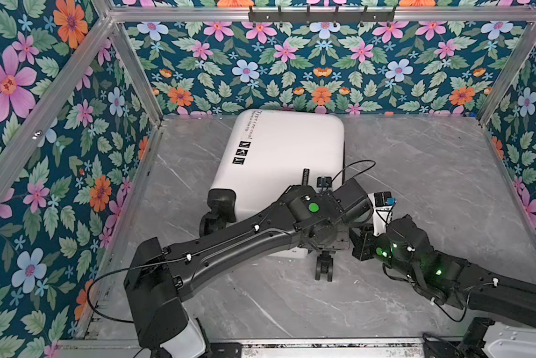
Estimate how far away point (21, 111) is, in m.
0.686
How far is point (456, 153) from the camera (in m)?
1.122
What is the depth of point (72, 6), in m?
0.832
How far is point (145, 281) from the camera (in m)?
0.465
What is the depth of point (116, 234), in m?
0.998
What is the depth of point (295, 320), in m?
0.808
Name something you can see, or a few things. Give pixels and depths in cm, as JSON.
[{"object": "black hook rail", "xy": [280, 18], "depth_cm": 93.5}]
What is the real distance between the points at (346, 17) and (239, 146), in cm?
45.7
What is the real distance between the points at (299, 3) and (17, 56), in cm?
65.0
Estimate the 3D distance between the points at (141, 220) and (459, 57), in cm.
107.3
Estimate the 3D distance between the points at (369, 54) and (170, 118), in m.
0.738
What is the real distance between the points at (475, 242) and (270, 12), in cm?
84.0
